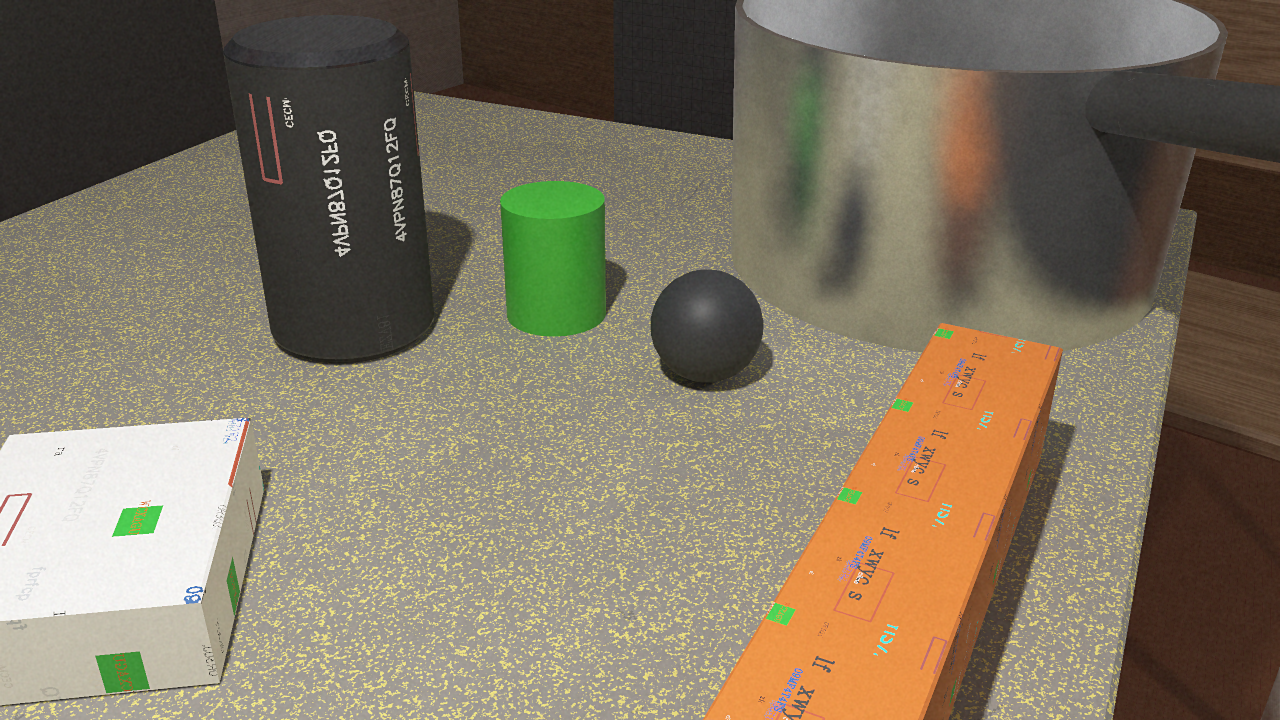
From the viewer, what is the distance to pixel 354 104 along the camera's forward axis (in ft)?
1.336

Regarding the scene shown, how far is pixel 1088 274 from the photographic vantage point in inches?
17.78

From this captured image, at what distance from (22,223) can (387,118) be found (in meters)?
0.273

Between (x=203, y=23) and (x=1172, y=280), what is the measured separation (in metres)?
0.676

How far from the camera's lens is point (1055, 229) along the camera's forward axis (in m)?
0.436

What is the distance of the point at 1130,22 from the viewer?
0.536 metres

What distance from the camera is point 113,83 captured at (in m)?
0.783

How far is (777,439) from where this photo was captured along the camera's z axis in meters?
0.409

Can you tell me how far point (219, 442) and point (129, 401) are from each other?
0.099 metres

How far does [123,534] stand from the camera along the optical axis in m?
0.314

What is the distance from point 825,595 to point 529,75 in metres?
3.873

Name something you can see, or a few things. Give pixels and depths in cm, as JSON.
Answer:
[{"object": "ball", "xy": [706, 325], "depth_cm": 41.7}, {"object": "cylinder", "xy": [554, 257], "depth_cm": 46.0}]

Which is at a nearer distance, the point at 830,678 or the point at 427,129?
the point at 830,678

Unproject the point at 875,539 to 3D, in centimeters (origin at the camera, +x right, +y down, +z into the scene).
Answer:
(5.9, 4.5, 28.8)

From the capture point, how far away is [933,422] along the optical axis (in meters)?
0.337

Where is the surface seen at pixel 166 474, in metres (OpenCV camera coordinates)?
(-0.138, 0.033, 0.338)

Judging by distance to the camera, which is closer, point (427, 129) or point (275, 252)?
point (275, 252)

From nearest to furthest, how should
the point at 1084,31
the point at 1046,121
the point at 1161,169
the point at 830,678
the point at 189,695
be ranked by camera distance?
1. the point at 830,678
2. the point at 189,695
3. the point at 1046,121
4. the point at 1161,169
5. the point at 1084,31
